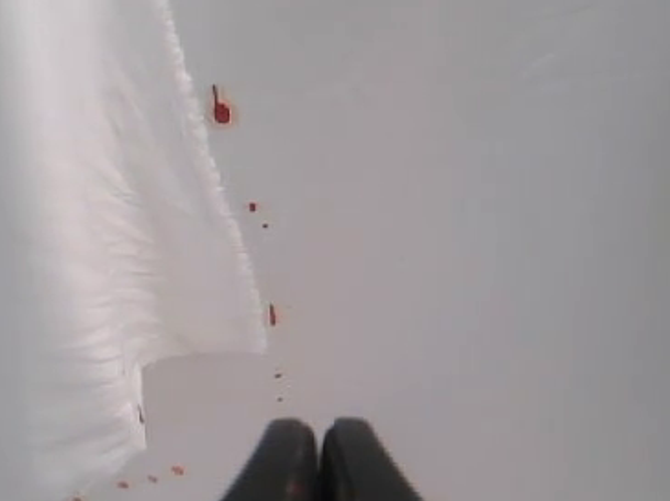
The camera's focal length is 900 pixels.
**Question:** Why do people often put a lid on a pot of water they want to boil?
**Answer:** The lid keeps heat in, so the water boils sooner.

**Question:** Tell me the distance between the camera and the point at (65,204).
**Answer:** Approx. 0.491 metres.

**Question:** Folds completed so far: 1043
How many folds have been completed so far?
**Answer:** 1043 folds

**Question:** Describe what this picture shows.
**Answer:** A pale, mostly plain surface with white, wrinkled material along the left side, a scattering of small dark red marks, and dark gripper fingers at the bottom edge.

